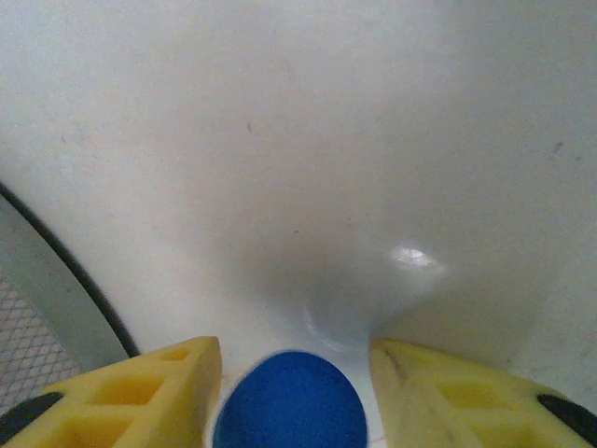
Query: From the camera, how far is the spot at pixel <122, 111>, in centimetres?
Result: The depth is 8.5 centimetres.
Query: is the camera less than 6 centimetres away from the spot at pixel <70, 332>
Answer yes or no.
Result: No
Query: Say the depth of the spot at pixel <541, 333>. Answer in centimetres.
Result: The spot at pixel <541, 333> sits about 6.7 centimetres away.
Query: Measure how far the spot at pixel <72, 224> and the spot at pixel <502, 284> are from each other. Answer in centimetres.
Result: They're about 12.6 centimetres apart.
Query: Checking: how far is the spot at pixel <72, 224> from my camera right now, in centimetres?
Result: I'd estimate 12.2 centimetres.
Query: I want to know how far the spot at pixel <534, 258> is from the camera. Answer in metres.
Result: Depth: 0.060 metres.
